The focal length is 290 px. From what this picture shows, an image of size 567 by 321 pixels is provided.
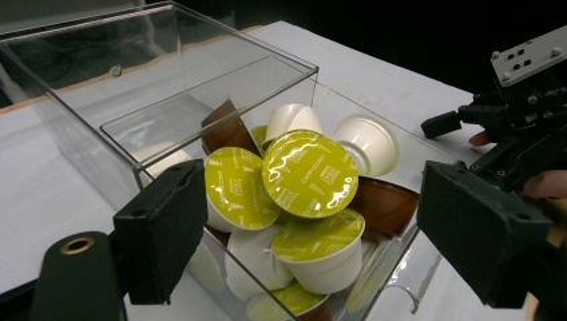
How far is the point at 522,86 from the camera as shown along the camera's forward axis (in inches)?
10.79

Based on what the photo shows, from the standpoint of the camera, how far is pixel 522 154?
0.272 m

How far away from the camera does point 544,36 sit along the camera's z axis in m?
0.277

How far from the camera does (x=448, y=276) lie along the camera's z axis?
0.286m

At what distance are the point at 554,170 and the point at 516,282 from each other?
32.5 cm

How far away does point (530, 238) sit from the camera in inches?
2.51

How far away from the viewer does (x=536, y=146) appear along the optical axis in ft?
0.896

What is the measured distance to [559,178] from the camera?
0.294 metres

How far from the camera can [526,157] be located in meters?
0.274

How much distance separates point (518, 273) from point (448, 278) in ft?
0.854

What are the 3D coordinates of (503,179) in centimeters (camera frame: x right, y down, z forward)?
(20.8, 1.8, 27.3)

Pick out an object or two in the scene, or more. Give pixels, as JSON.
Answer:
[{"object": "clear box", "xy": [201, 74]}]

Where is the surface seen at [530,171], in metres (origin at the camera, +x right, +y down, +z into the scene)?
(0.240, 0.011, 0.280)

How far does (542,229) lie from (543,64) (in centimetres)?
27.9

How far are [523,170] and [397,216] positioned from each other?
18.8 cm
